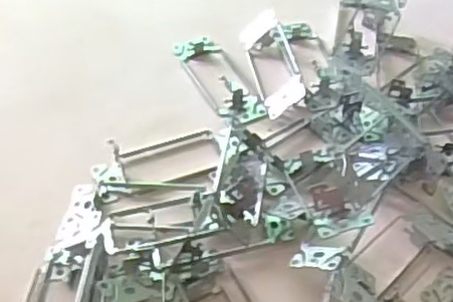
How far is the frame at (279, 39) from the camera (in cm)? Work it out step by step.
Endpoints: (255, 17), (289, 109)
Real size ≈ 7.8 cm
Size in pixels = √((289 - 255)² + (109 - 17)²) = 98 px
Focal length ≈ 660 px
Depth = focal length · real size / size in pixels = 660 · 7.8 / 98 = 52.5 cm
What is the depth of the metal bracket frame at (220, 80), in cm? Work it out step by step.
Endpoints: (189, 39), (250, 124)
Real size ≈ 8.2 cm
Size in pixels = √((250 - 189)² + (124 - 39)²) = 105 px
Depth = focal length · real size / size in pixels = 660 · 8.2 / 105 = 51.5 cm
